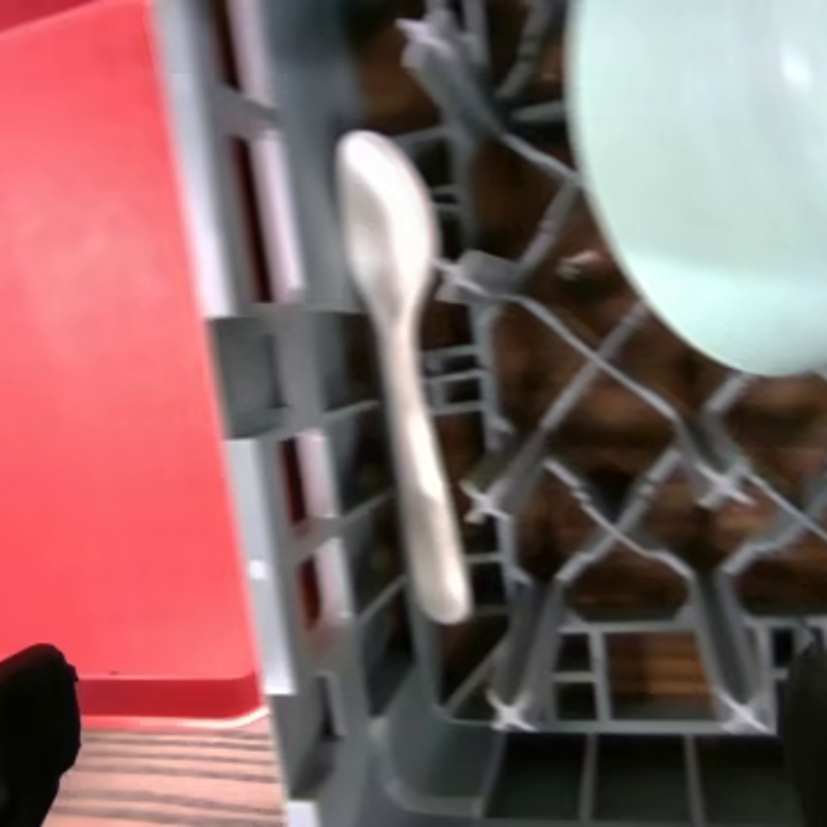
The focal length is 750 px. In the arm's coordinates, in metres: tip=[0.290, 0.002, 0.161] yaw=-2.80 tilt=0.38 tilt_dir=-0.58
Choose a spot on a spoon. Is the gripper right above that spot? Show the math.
Spoon: pixel (391, 230)
Where the gripper would land: (514, 514)
Gap right in the image ≈ -0.043 m
Gap up in the image ≈ 0.072 m
Image right, in the arm's axes = (cos(yaw), sin(yaw)) = (cos(-2.80), sin(-2.80)) = (-0.942, -0.335)
Image up, in the arm's axes = (-sin(yaw), cos(yaw)) = (0.335, -0.942)
Move = gap right × image right + gap up × image up = -0.043 × (-0.942, -0.335) + 0.072 × (0.335, -0.942) = (0.065, -0.053) m
Goal = tip + move = (0.290, 0.002) + (0.065, -0.053) = (0.355, -0.051) m
Length of the move = √(0.065² + (-0.053)²) = 0.084 m
Lined up (within 0.02 m)? 0.084 ≥ 0.02, so no
